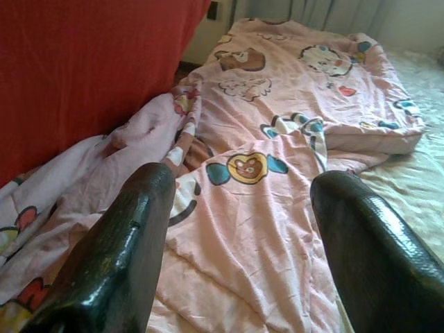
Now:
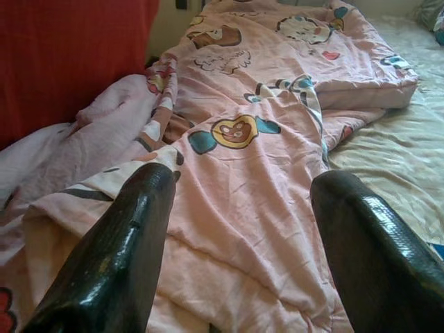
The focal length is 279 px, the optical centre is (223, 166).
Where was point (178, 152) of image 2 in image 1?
[196, 183]
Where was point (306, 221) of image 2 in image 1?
[298, 258]
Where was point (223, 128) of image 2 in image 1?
[238, 163]
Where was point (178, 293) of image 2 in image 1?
[184, 308]
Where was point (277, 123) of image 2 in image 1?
[285, 162]
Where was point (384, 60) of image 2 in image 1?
[397, 103]
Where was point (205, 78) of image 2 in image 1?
[227, 104]
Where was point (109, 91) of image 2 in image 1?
[141, 114]
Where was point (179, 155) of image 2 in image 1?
[197, 186]
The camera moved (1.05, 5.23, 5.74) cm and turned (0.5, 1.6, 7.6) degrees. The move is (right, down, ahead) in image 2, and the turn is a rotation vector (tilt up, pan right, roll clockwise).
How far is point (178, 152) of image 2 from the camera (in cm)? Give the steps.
Match in image 1: (196, 183)
Lens distortion: small
With the camera's turn undone = (196, 183) rotated by (-0.5, -1.6, -7.6) degrees = (191, 189)
Shift in y = 189 - 152 = 37 px
Pixels from centre = 189 - 166 = 23 px
Depth = (focal length * move down - pixels from centre * move ahead) / shift = (279 * 5.23 - 23 * 5.74) / 37 = (1459.17 - 132.02) / 37 = 1327.15 / 37 = 35.9 cm
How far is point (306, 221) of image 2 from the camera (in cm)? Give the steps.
Match in image 1: (298, 258)
Lens distortion: small
With the camera's turn undone = (298, 258) rotated by (-0.5, -1.6, -7.6) degrees = (301, 250)
Shift in y = 250 - 221 = 29 px
Pixels from centre = 250 - 166 = 84 px
Depth = (focal length * move down - pixels from centre * move ahead) / shift = (279 * 5.23 - 84 * 5.74) / 29 = (1459.17 - 482.16) / 29 = 977.01 / 29 = 33.7 cm
